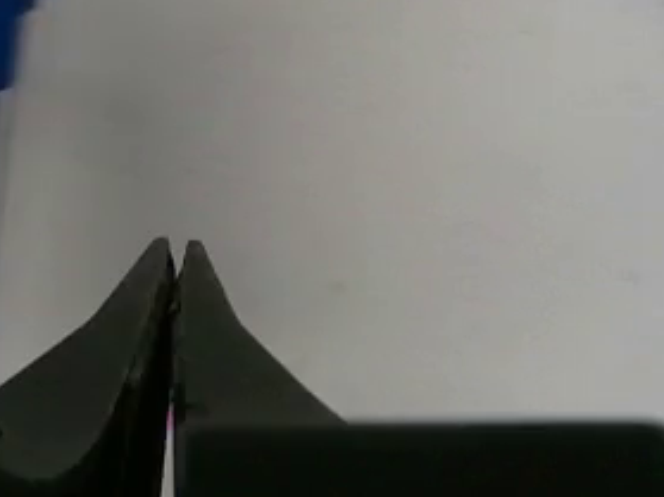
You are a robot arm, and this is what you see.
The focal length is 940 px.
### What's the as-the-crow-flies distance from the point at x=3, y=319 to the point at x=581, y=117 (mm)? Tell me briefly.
The real-world distance between the point at x=3, y=319 and the point at x=581, y=117 is approximately 140 mm.

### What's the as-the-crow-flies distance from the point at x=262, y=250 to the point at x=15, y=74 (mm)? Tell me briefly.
The real-world distance between the point at x=262, y=250 and the point at x=15, y=74 is approximately 71 mm.

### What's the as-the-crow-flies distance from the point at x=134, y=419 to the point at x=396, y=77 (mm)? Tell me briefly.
The real-world distance between the point at x=134, y=419 and the point at x=396, y=77 is approximately 129 mm.

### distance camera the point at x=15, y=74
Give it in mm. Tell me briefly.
From the viewpoint of this photo, the point at x=15, y=74 is 178 mm away.

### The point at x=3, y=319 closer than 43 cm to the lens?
yes

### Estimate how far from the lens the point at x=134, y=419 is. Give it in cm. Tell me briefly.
In camera coordinates, the point at x=134, y=419 has a depth of 8.3 cm.

